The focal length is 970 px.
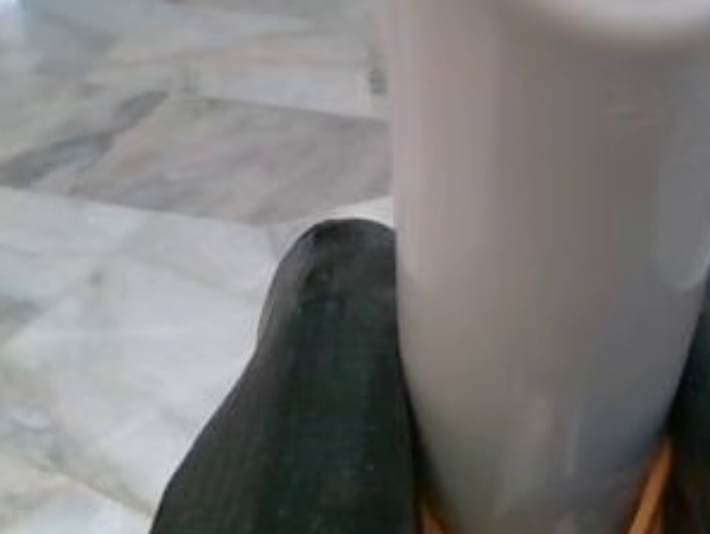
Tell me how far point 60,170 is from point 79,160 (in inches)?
1.32

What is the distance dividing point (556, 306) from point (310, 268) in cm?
2.4

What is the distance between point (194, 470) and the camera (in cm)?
6.8

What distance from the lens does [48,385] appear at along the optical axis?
1.13m

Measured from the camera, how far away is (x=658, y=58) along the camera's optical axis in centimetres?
5.9

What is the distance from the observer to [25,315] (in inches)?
47.77

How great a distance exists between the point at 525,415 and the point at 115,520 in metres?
0.99

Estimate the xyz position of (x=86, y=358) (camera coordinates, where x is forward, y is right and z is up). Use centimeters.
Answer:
(115.8, -30.5, -10.3)

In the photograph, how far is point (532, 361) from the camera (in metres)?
0.06

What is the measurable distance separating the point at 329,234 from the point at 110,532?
964 mm

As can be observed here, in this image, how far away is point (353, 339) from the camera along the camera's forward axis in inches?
2.72

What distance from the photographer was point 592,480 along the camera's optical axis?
0.07 meters

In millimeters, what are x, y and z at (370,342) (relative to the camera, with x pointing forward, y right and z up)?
(69, 1, -5)

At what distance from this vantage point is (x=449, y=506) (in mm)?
72

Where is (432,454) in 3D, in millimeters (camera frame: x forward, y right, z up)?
(70, 6, -13)

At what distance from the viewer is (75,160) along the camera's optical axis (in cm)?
146.3
